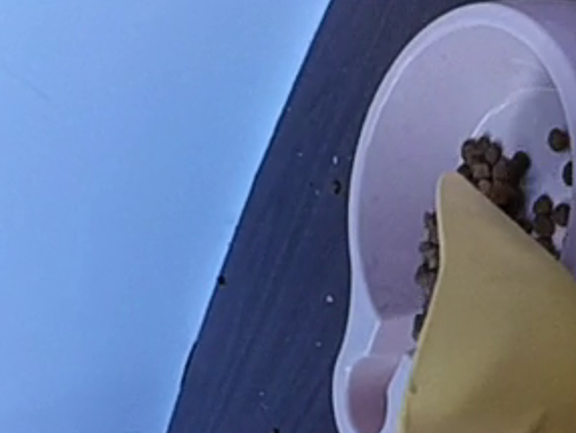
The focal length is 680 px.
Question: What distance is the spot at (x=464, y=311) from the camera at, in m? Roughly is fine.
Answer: 0.13 meters

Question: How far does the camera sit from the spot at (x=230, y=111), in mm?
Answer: 541 millimeters

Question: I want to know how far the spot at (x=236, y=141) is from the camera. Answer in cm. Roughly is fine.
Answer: 56 centimeters

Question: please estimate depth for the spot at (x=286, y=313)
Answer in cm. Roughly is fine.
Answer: 48 centimeters

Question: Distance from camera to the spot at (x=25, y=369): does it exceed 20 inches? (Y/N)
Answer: Y

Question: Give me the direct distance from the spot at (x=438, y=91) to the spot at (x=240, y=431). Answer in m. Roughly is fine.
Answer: 0.39 meters

